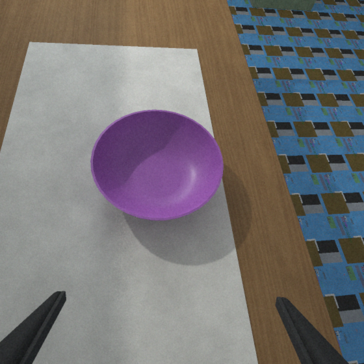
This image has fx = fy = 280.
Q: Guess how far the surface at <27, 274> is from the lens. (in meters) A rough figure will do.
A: 0.34 m.
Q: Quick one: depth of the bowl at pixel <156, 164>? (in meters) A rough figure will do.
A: 0.43 m.
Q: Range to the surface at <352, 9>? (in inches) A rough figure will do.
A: 89 in.
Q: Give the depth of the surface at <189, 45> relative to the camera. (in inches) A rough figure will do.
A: 23 in.
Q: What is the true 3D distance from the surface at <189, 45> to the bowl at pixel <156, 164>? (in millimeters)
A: 316 mm.
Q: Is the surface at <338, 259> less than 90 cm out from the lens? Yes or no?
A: No.
